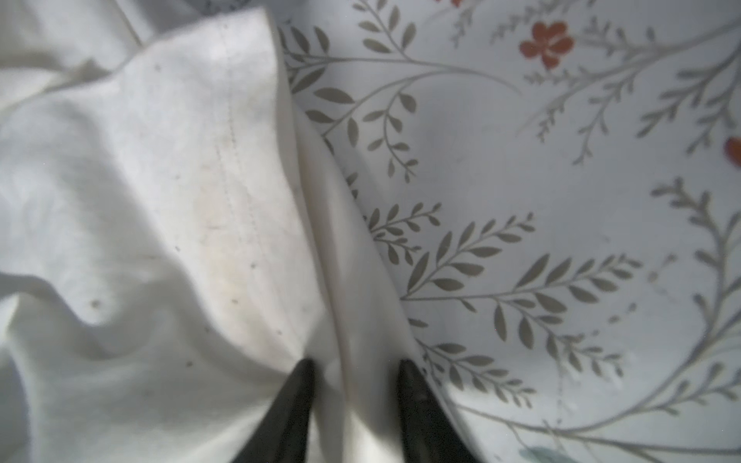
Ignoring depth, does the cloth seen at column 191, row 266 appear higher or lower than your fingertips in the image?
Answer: higher
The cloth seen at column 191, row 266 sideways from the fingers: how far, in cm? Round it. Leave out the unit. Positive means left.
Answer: +6
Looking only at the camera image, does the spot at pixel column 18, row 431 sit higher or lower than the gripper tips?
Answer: lower
